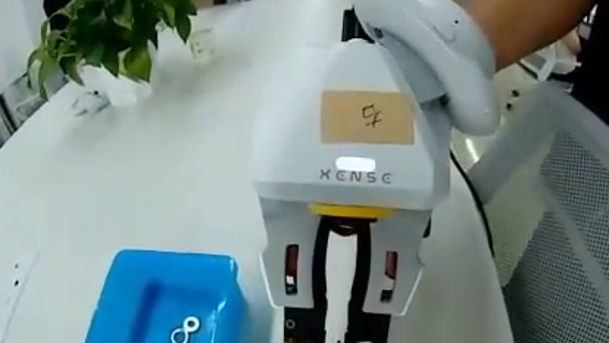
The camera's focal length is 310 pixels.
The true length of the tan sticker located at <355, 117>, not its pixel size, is 2.5 centimeters.
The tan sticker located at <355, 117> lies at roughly 8.2 centimeters from the camera.
